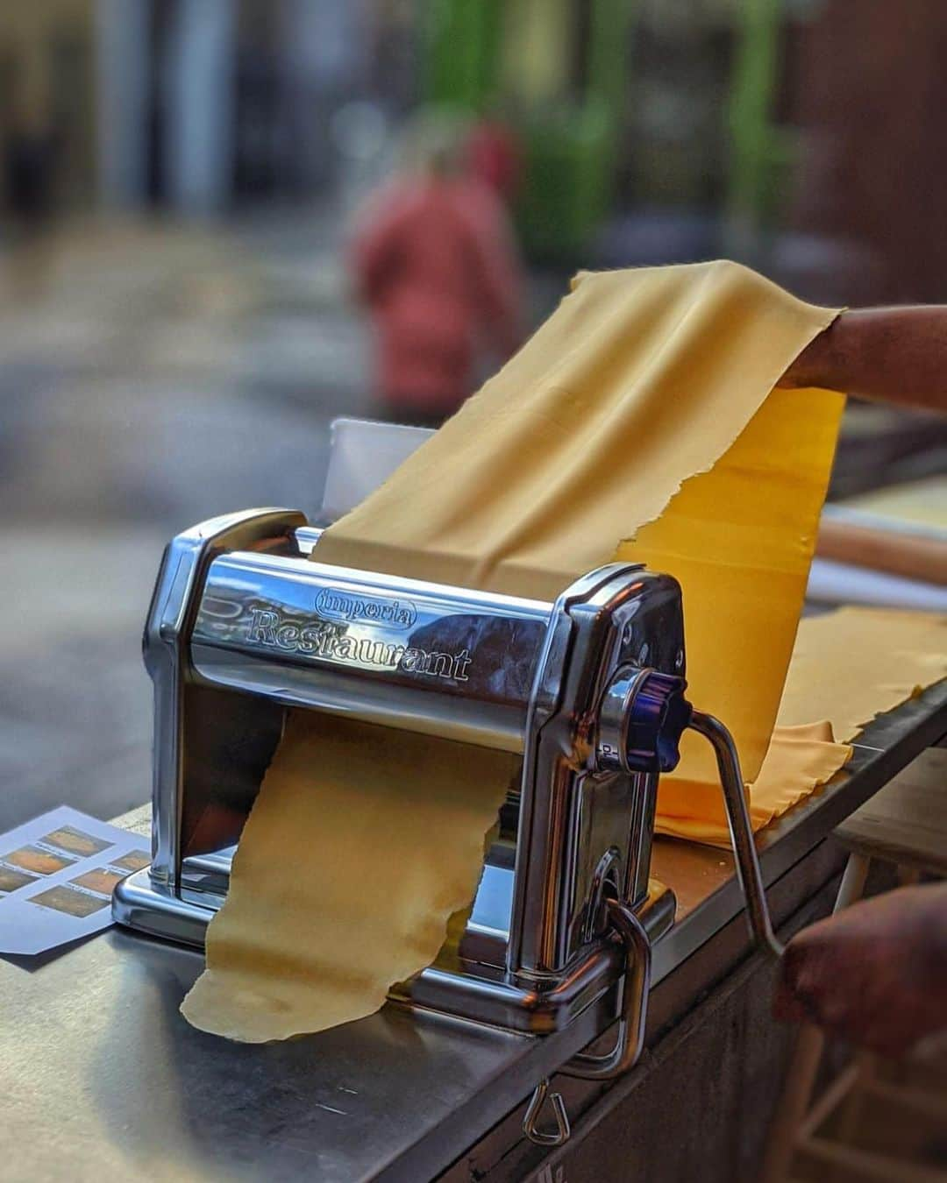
Report the depth value at the draped dough sheet at (531, 534). A rough figure will do. Spell it out.
five feet

I want to know how far the pasta machine at (453, 689) is from the camera. A rough figure will do. Spell it out.
four feet

Roughly how far is the pasta machine at (453, 689) from the white plastic piece at (364, 460) in the actual scene? A rough figure will do. Spell it out.
one foot

Depth of the metal crank handle at (739, 830) from the viewer? A rough figure will do. Spell it out.
five feet

